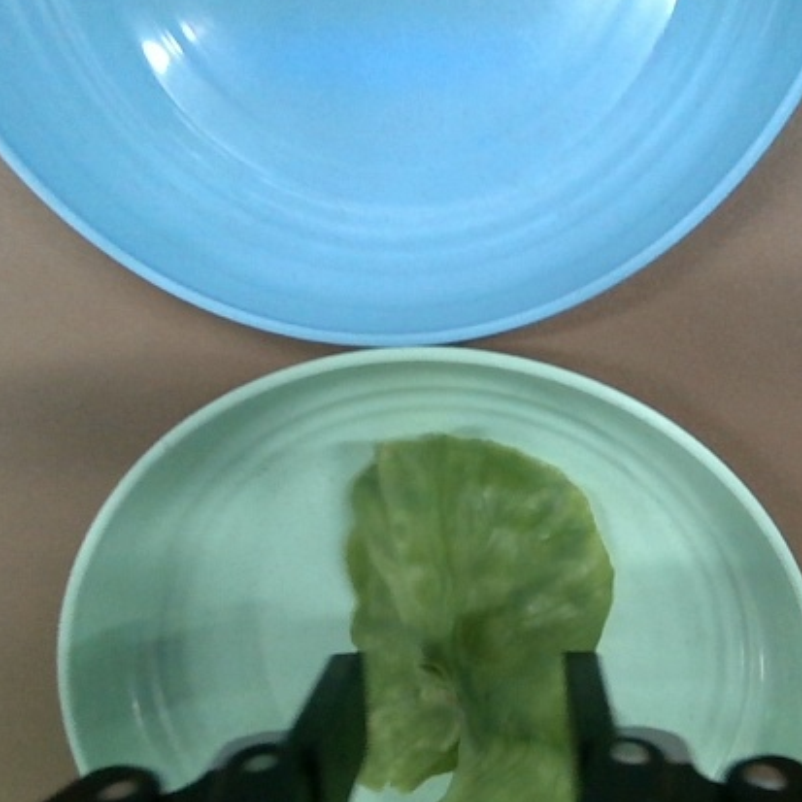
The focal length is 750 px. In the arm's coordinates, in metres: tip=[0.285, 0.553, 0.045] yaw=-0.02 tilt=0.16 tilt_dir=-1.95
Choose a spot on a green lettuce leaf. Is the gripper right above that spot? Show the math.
Green lettuce leaf: at (472, 566)
Where the gripper would land: (472, 637)
Offset right in the picture ≈ 0.000 m
Offset up in the picture ≈ 0.015 m
Picture right, in the arm's axes = (cos(yaw), sin(yaw)) = (cos(-0.02), sin(-0.02)) = (1.000, -0.020)
Picture up, in the arm's axes = (-sin(yaw), cos(yaw)) = (0.020, 1.000)
Move = offset right · picture right + offset up · picture up = 0.000 · (1.000, -0.020) + 0.015 · (0.020, 1.000) = (0.000, 0.015) m
Goal = tip + move = (0.285, 0.553) + (0.000, 0.015) = (0.285, 0.568) m
Distance to move = √(0.000² + 0.015²) = 0.015 m
Lined up (within 0.02 m)? 0.015 < 0.02, so yes
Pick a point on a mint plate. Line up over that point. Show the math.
Mint plate: at (703, 587)
Where the gripper would land: (472, 637)
Offset right in the picture ≈ 0.060 m
Offset up in the picture ≈ 0.003 m
Picture right, in the arm's axes = (cos(yaw), sin(yaw)) = (cos(-0.02), sin(-0.02)) = (1.000, -0.020)
Picture up, in the arm's axes = (-sin(yaw), cos(yaw)) = (0.020, 1.000)
Move = offset right · picture right + offset up · picture up = 0.060 · (1.000, -0.020) + 0.003 · (0.020, 1.000) = (0.060, 0.002) m
Goal = tip + move = (0.285, 0.553) + (0.060, 0.002) = (0.345, 0.555) m
Distance to move = √(0.060² + 0.002²) = 0.060 m
Lined up before the move (within 0.02 m)? 0.060 ≥ 0.02, so no
